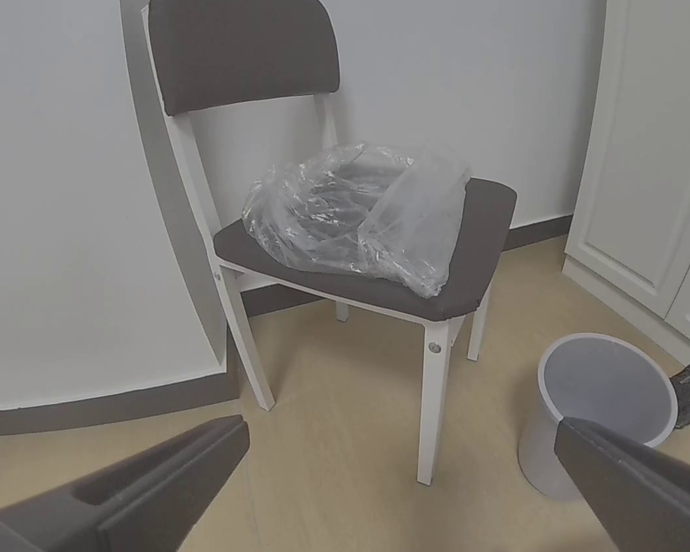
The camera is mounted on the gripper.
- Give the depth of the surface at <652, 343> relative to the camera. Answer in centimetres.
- Depth: 71.2 cm.
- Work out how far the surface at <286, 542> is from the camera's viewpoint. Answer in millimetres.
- It's 514 mm away.
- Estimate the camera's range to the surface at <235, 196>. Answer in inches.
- Around 31.7 in.
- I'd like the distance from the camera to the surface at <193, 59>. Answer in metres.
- 0.374 m, roughly.
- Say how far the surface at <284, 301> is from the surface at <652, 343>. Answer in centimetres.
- I get 107.9 cm.
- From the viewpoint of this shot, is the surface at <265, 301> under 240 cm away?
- yes
